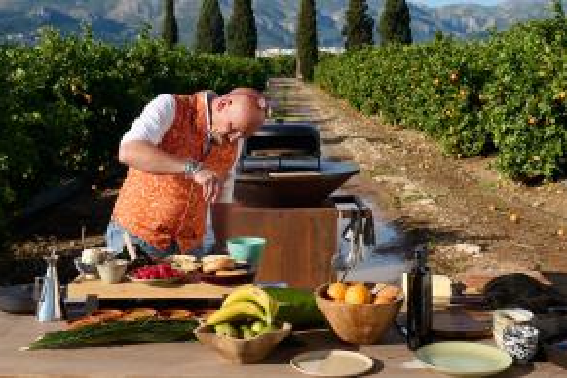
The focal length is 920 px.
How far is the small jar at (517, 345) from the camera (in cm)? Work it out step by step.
Opposite edges: (520, 323), (520, 363)
Physical span ≈ 13.3 cm
Apparent span = 363 - 323 = 40 px
Depth = focal length × physical span / apparent span = 920 × 13.3 / 40 = 305.9 cm
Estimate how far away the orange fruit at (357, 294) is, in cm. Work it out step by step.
Opposite edges: (344, 294), (371, 294)
Physical span ≈ 9.4 cm
Apparent span = 371 - 344 = 27 px
Depth = focal length × physical span / apparent span = 920 × 9.4 / 27 = 320.3 cm
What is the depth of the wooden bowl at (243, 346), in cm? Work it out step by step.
Opposite edges: (194, 332), (291, 332)
Physical span ≈ 31.4 cm
Apparent span = 291 - 194 = 97 px
Depth = focal length × physical span / apparent span = 920 × 31.4 / 97 = 297.8 cm
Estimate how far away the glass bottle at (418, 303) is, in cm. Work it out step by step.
Opposite edges: (417, 246), (419, 347)
Physical span ≈ 35.0 cm
Apparent span = √((419 - 417)² + (347 - 246)²) = 101 px
Depth = focal length × physical span / apparent span = 920 × 35.0 / 101 = 318.8 cm
